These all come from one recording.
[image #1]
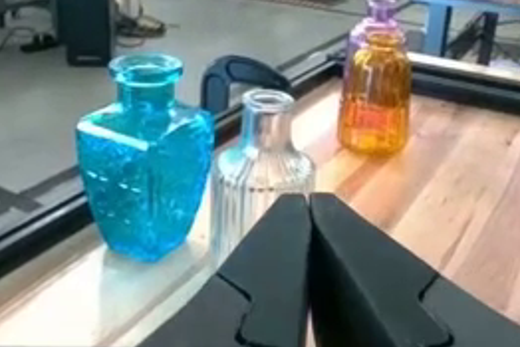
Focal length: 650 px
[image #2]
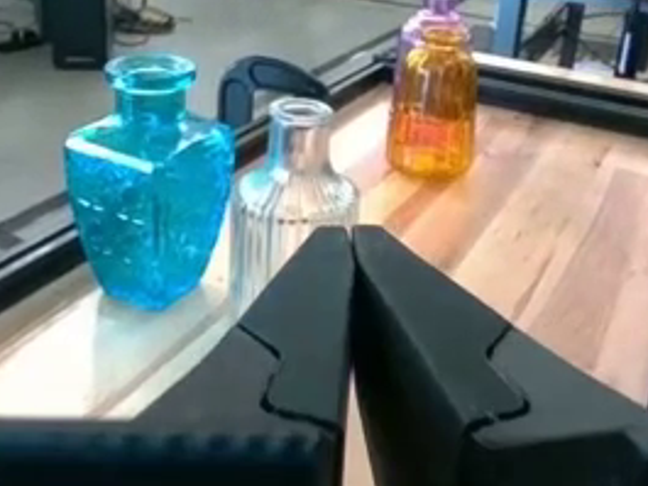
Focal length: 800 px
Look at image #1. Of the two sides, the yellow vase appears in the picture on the right.
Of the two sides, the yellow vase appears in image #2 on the right.
